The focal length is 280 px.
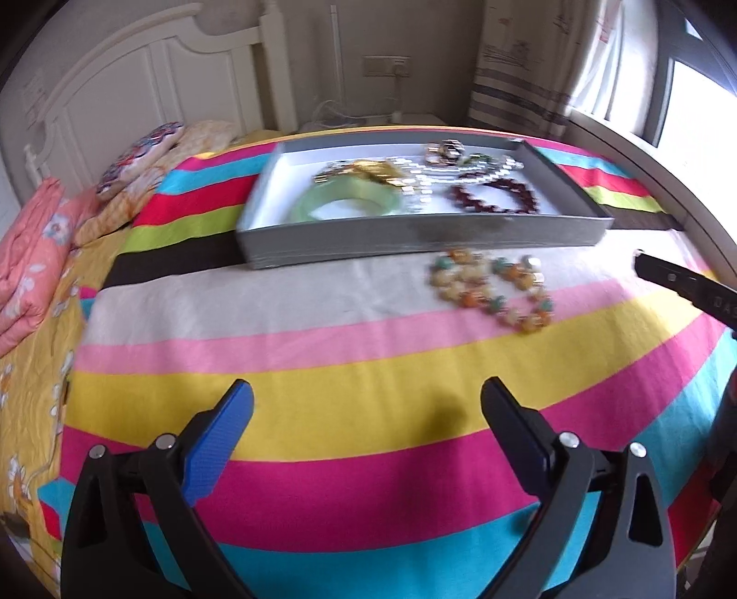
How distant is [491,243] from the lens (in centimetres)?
18.0

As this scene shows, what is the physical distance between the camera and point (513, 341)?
0.140 m

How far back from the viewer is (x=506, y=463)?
0.101 m

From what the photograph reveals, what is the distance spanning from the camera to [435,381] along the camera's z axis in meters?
0.130

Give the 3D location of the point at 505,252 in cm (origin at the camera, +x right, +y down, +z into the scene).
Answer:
(9.8, -3.6, 18.3)

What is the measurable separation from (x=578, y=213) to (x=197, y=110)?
116.0 cm

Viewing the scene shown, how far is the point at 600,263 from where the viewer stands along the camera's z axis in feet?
0.582

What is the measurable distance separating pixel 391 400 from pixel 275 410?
0.180 feet

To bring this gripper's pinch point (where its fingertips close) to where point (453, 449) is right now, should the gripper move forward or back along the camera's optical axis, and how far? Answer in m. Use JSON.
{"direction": "back", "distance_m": 0.022}

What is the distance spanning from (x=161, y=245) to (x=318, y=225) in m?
0.173

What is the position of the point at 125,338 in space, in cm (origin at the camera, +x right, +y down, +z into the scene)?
(-17.4, 2.5, 14.8)

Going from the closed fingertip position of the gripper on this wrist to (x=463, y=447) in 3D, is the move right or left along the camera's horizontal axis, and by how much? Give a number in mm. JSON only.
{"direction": "right", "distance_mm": 43}

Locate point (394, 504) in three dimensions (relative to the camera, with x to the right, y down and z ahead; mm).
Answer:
(11, 82, 95)

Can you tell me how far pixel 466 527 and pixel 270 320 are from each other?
5.72 inches

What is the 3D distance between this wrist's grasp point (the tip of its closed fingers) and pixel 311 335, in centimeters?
3.9

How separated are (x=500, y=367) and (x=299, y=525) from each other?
12.1cm

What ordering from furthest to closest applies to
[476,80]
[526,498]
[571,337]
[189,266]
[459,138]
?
[476,80] → [459,138] → [189,266] → [571,337] → [526,498]

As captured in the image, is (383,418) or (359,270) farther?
(359,270)

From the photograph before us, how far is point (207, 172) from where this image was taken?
30.7cm

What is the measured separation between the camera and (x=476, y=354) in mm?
137

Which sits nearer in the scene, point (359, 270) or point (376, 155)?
point (359, 270)

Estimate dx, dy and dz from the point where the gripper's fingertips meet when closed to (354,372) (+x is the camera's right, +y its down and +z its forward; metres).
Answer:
(-0.006, -0.001, 0.004)

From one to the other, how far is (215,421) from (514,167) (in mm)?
298

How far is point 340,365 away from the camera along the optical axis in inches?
5.41

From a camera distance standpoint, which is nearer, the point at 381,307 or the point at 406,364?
the point at 406,364

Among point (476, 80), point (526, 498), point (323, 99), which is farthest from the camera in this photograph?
point (323, 99)

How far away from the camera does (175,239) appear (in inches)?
8.42
